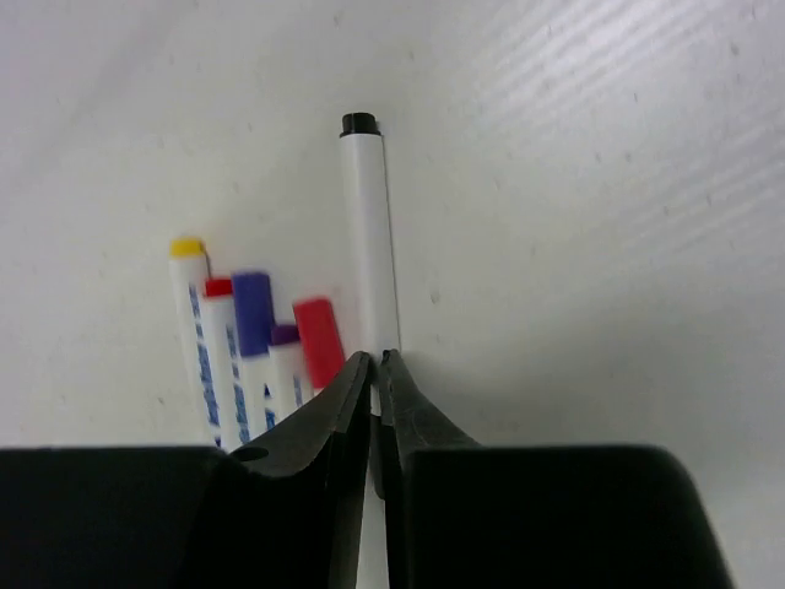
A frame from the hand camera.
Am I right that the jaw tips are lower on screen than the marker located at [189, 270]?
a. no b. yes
b
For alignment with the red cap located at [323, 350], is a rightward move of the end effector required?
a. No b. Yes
a
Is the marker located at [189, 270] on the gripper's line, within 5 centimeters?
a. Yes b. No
b
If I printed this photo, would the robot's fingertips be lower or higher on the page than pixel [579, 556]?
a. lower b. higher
b
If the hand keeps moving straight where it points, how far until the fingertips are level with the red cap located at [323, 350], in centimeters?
0.9 centimeters
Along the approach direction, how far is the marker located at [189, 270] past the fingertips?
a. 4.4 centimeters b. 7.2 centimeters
a
